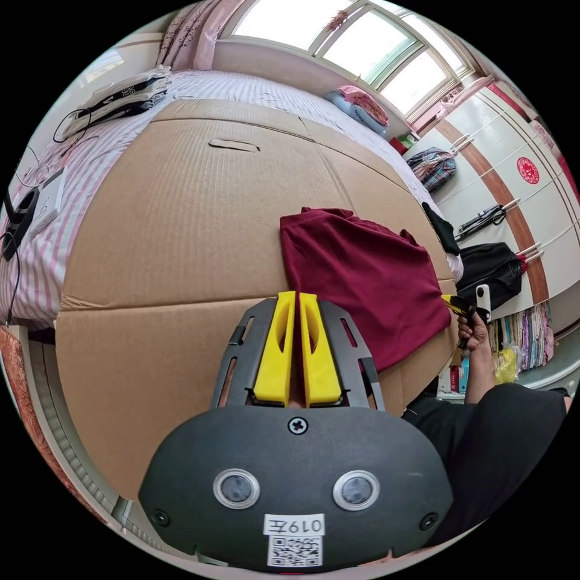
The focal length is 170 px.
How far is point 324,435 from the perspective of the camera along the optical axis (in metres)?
0.045

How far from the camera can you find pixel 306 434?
0.151ft
